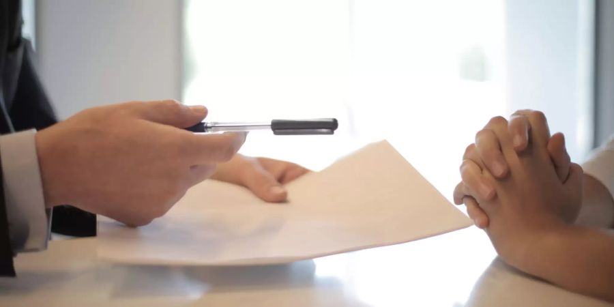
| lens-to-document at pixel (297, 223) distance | 51.4 centimetres |
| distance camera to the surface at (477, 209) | 51.7 centimetres |
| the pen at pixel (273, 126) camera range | 53.1 centimetres |
